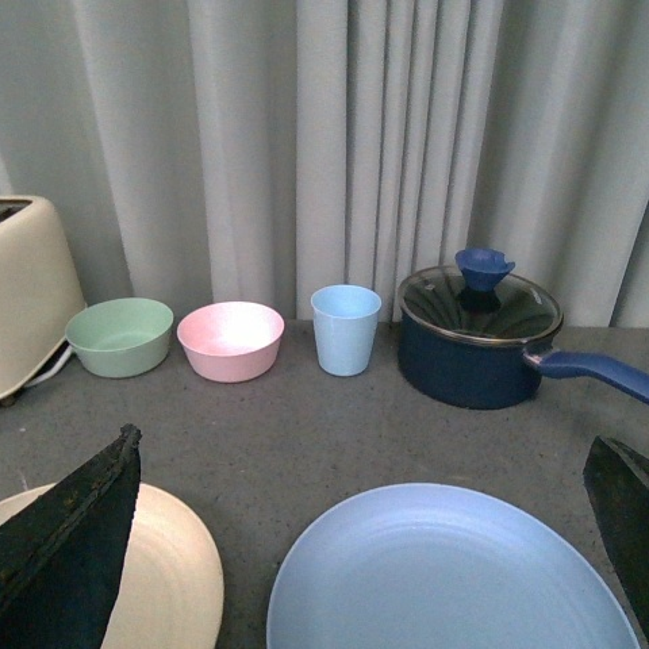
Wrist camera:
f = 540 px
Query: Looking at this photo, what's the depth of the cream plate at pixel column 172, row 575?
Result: Around 36.5 cm.
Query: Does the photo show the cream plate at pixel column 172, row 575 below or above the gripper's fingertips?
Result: Below.
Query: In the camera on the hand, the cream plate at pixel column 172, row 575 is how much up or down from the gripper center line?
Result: Down by 25.7 cm.
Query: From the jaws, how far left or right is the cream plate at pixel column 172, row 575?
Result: Left by 10.5 cm.
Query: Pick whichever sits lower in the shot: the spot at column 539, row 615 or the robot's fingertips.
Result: The spot at column 539, row 615.
